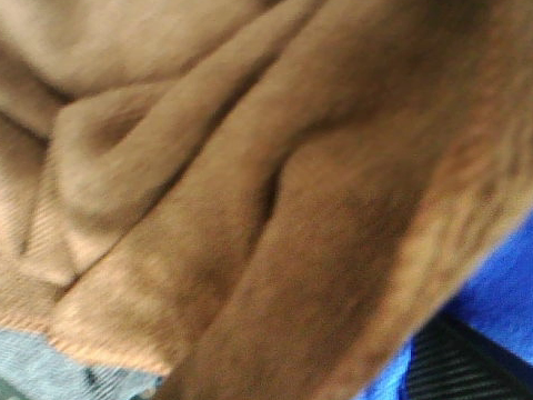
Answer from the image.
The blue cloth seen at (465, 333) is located 2.1 inches from the end effector's fingertips.
